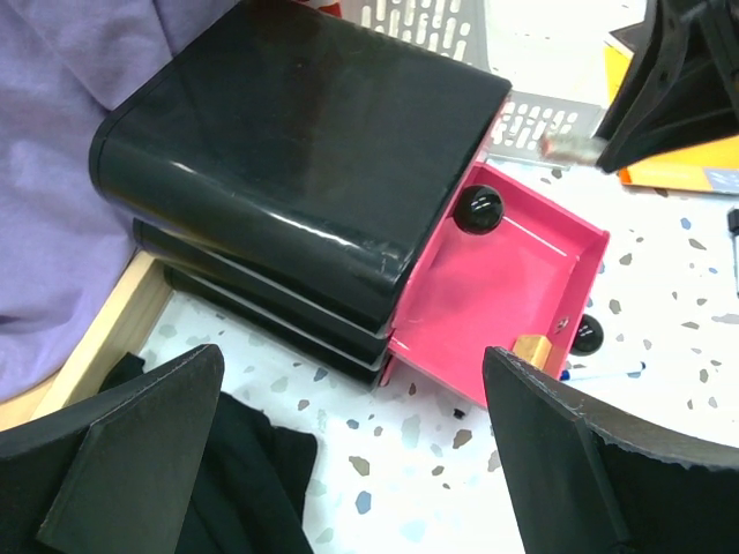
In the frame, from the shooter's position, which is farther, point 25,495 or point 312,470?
point 312,470

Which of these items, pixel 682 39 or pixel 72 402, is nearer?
pixel 682 39

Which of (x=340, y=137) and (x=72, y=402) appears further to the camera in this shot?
(x=72, y=402)

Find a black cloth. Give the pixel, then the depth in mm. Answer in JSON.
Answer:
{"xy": [248, 479], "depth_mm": 276}

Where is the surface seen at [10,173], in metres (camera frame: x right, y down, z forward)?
(-0.253, -0.074, 0.307)

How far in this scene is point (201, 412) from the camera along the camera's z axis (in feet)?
0.423

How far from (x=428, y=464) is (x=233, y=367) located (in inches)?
6.87

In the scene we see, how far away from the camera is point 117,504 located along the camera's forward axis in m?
0.087

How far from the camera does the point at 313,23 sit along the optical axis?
0.973 feet

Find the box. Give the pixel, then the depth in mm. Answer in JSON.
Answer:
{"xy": [299, 172], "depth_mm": 237}

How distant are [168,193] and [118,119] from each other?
0.053 meters

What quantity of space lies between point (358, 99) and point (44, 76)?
0.184 meters

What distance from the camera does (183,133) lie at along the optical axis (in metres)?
0.245

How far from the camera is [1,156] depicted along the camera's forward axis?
0.299 meters

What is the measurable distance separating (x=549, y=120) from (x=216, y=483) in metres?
0.422

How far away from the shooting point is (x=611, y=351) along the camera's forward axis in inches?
15.50

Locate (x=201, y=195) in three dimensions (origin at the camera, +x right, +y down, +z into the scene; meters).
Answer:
(-0.091, -0.044, 0.234)

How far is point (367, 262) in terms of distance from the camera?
218mm

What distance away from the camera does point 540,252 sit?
1.164ft
